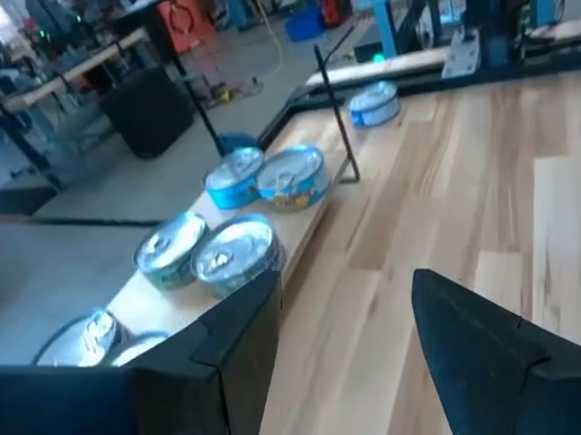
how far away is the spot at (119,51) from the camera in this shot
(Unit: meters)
3.588m

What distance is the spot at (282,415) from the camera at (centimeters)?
31.1cm

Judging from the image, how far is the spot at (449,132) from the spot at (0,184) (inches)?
201.5in

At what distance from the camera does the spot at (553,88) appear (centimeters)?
50.3cm

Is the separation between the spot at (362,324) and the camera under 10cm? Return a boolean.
false

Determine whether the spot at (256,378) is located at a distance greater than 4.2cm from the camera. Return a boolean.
true

